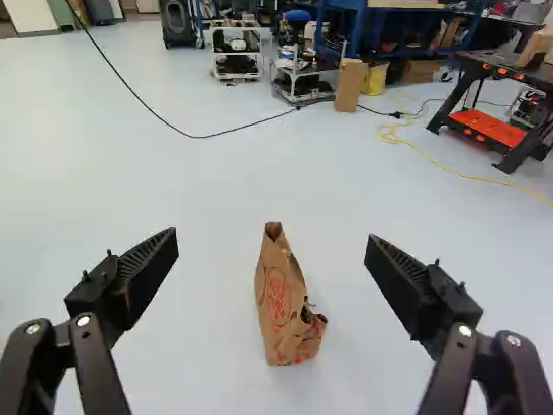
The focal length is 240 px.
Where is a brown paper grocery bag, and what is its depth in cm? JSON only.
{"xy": [286, 304], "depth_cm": 74.4}
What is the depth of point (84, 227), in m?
1.227
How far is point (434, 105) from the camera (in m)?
2.558
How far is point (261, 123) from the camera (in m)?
2.139
